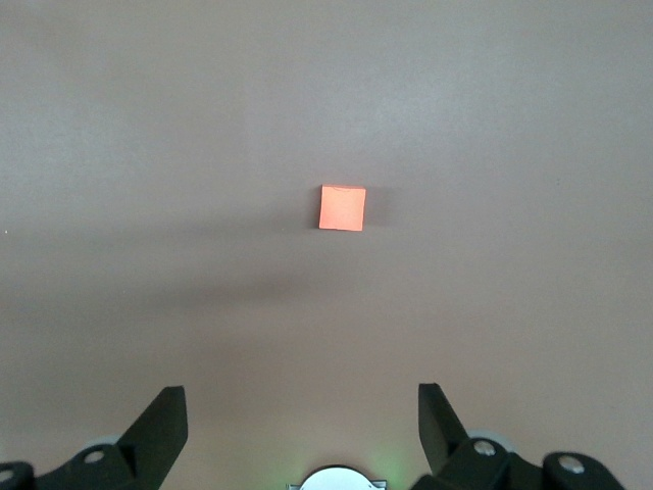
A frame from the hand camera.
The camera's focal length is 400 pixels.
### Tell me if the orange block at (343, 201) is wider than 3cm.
Yes

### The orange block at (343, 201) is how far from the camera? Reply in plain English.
About 57.4cm.

